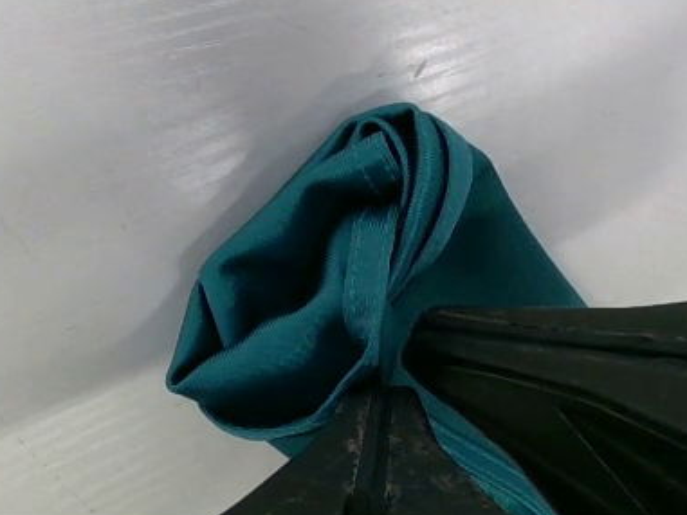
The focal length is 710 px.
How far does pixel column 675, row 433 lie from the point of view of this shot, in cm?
9.5 centimetres.
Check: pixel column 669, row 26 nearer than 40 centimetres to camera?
Yes.
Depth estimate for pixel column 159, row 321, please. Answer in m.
0.159 metres.
